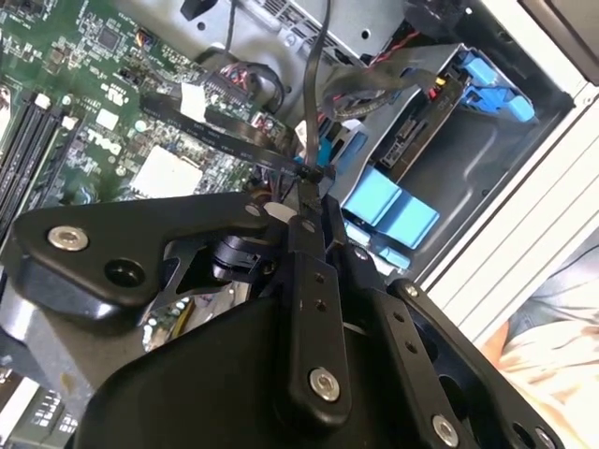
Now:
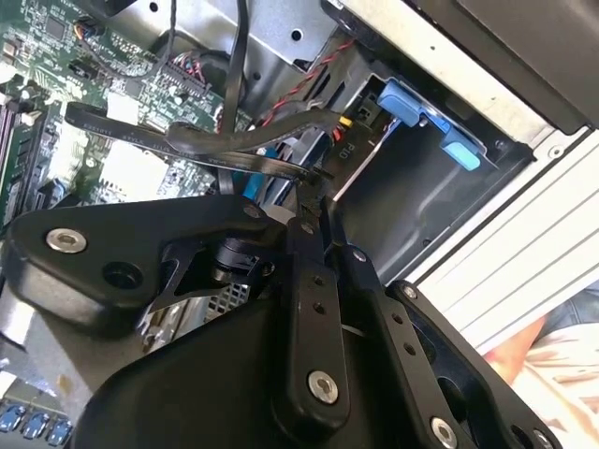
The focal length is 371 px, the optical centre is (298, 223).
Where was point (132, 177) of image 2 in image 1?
[165, 184]
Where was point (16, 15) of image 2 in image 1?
[71, 25]
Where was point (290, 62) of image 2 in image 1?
[358, 56]
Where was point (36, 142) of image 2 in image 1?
[66, 150]
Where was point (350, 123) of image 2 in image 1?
[444, 83]
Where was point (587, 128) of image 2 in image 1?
out of view
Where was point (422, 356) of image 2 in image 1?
on the gripper
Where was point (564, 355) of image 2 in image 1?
[526, 359]
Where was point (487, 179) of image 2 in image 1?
[528, 134]
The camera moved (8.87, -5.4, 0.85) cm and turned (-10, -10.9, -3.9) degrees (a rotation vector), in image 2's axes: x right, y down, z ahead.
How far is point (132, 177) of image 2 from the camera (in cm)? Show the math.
In image 1: (165, 184)
Lens distortion: small
With the camera's turn undone = (165, 184) rotated by (10, 10.9, 3.9) degrees = (242, 113)
Parallax in x = 242 - 132 = 110 px
Pixels from centre = 242 - 298 = -56 px
Depth = (focal length * move right - pixels from centre * move ahead) / parallax = (371 * 8.87 - (-56) * 0.85) / 110 = (3290.77 - (-47.6)) / 110 = 3338.37 / 110 = 30.3 cm
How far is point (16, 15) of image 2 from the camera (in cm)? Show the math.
In image 1: (71, 25)
Lens distortion: small
With the camera's turn undone = (71, 25) rotated by (10, 10.9, 3.9) degrees = (155, -57)
Parallax in x = 155 - 16 = 139 px
Pixels from centre = 155 - 298 = -143 px
Depth = (focal length * move right - pixels from centre * move ahead) / parallax = (371 * 8.87 - (-143) * 0.85) / 139 = (3290.77 - (-121.55)) / 139 = 3412.32 / 139 = 24.5 cm
